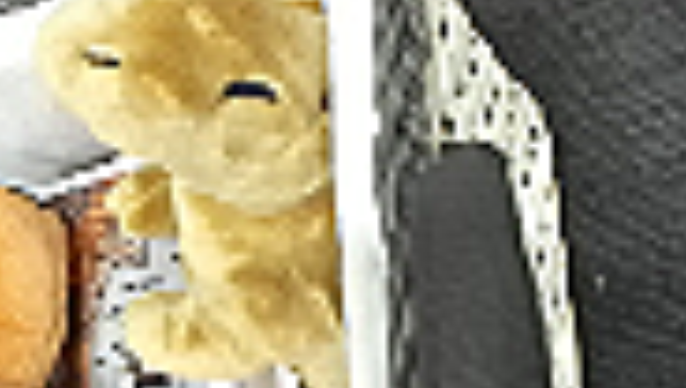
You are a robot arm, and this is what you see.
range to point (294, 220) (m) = 0.157
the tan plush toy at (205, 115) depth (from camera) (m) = 0.132
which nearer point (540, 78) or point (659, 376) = point (659, 376)
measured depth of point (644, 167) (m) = 0.271
